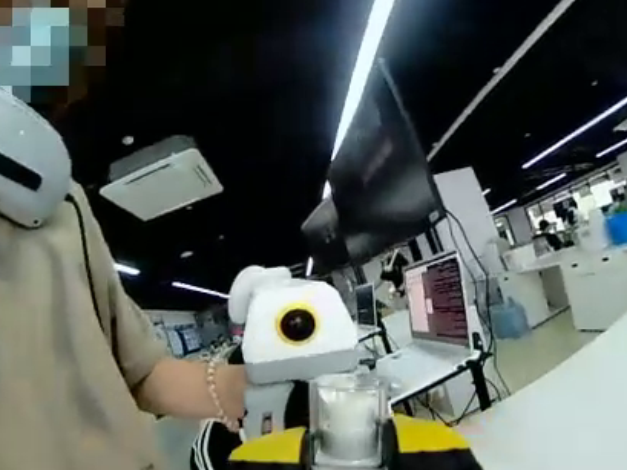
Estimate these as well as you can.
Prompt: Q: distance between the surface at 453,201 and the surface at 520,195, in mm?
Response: 1578 mm

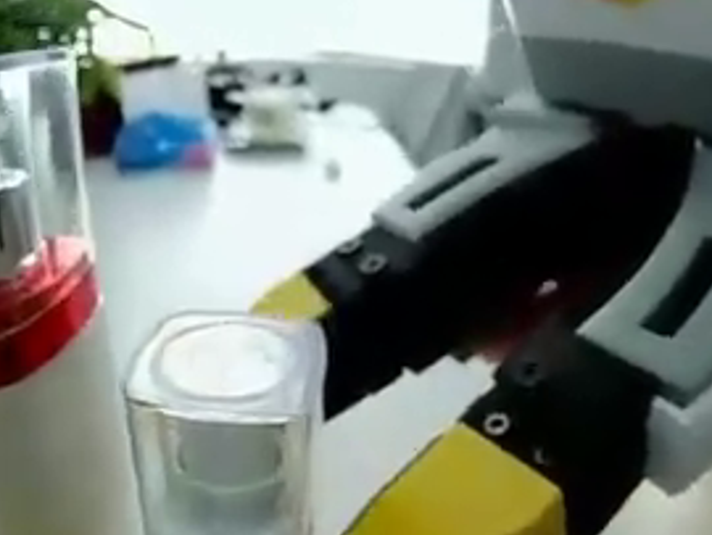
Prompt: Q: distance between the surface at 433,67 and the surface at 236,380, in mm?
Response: 2130 mm

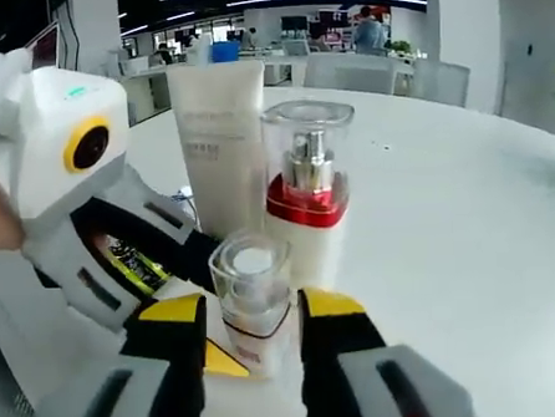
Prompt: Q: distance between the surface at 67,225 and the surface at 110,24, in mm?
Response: 4834 mm

